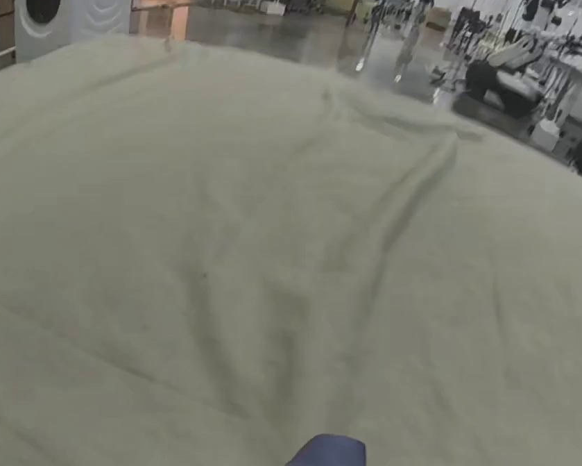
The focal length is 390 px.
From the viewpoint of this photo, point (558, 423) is 186 millimetres away.
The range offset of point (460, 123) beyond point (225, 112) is 224 millimetres.
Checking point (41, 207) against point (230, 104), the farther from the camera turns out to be point (230, 104).
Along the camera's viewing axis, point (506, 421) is 185 millimetres out.
